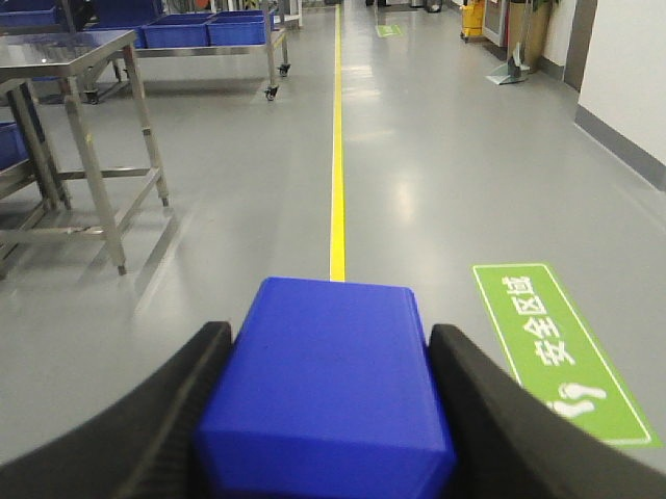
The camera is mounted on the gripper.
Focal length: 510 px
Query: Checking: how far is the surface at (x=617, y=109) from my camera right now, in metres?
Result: approximately 2.65 m
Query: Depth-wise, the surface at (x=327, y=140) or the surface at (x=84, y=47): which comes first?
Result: the surface at (x=84, y=47)
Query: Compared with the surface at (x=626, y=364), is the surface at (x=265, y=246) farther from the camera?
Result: yes
